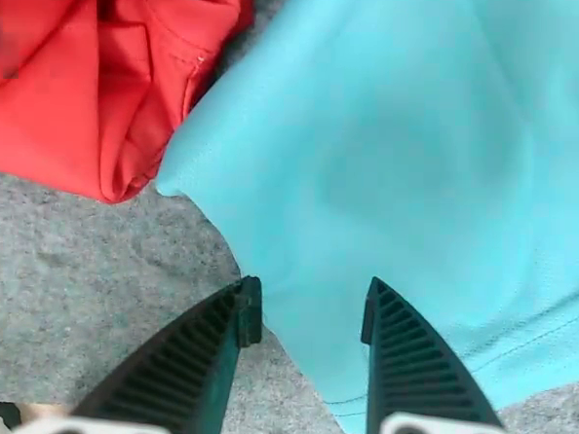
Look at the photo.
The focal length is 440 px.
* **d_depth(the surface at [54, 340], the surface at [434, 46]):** 6.4cm.
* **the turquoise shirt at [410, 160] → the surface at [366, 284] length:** 5.1cm.
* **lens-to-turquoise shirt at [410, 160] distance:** 15.8cm.
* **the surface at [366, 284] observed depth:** 17.2cm.
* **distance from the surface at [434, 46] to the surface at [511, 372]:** 12.1cm.
